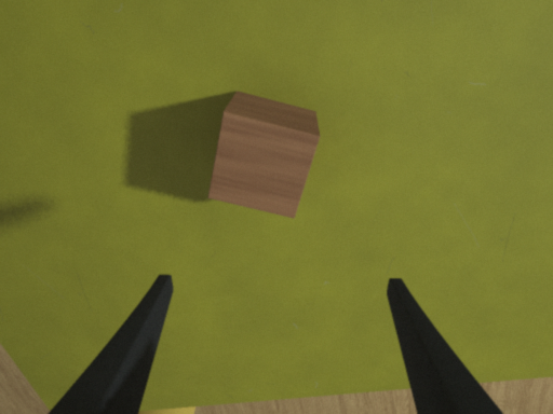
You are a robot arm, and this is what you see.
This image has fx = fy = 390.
What's the distance to the spot at pixel x=300, y=356 from the camera position, in centimetres? Leave out the unit.
35.3
What's the distance to the spot at pixel x=226, y=10 from the camera position, in centimetres? Leave out the unit.
22.1
What's the distance to the cube at x=264, y=154 from the camera position, in centimetres? Leave out the unit.
20.7
